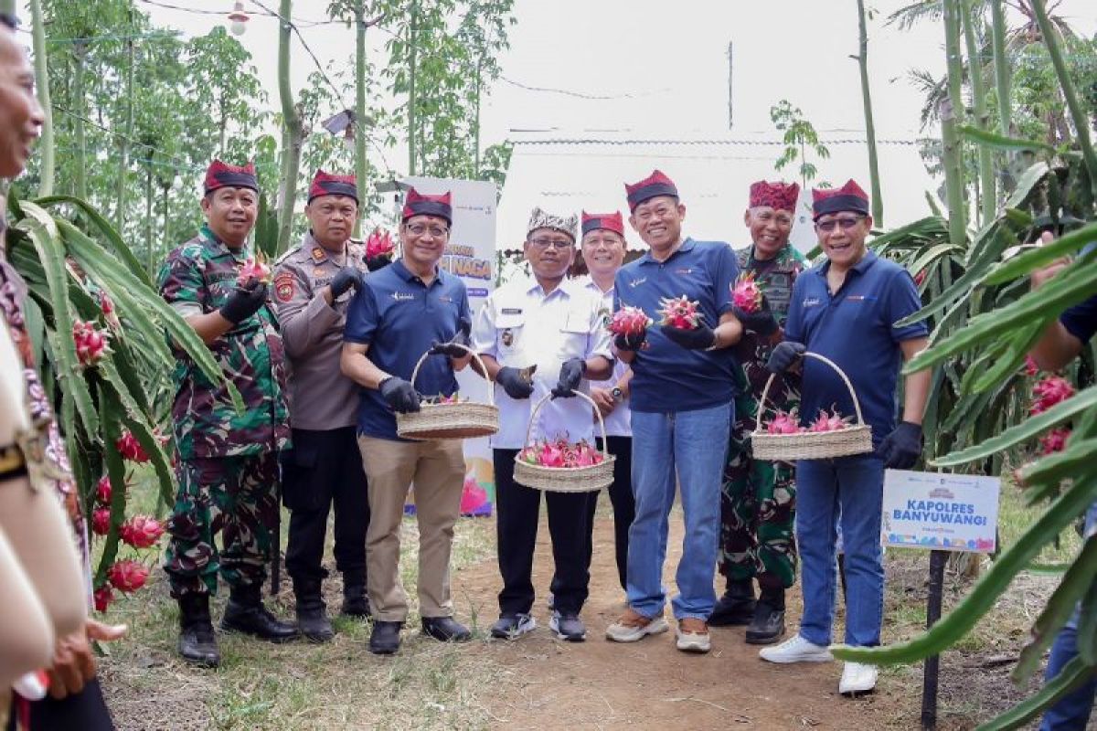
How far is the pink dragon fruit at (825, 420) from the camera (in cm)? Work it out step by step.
Opposite edges: (810, 423), (850, 423)
Physical span ≈ 16.9 cm
Span in the image = 850 − 810 = 40 px
Focal length ≈ 1140 px
Distance from the camera = focal length × physical span ÷ span in the image = 1140 × 16.9 ÷ 40 = 481.6 cm
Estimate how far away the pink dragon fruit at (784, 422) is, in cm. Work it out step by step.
Opposite edges: (765, 429), (803, 429)
Physical span ≈ 16.2 cm
Span in the image = 803 − 765 = 38 px
Distance from the camera = focal length × physical span ÷ span in the image = 1140 × 16.2 ÷ 38 = 486.0 cm
